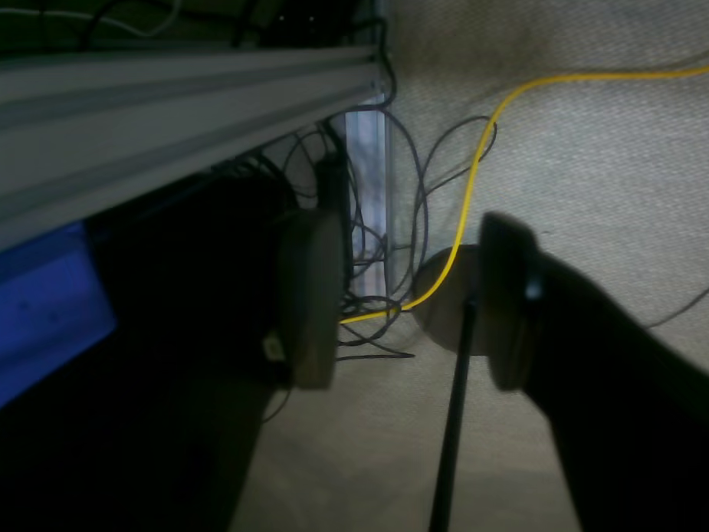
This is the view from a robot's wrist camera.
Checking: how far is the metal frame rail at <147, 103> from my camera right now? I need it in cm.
22.6
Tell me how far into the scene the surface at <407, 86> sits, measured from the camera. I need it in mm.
632
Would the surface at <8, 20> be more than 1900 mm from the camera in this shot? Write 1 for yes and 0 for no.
0
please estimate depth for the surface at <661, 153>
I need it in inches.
21.8
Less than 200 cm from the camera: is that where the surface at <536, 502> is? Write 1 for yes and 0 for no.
1
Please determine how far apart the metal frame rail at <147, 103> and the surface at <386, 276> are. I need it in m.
0.594
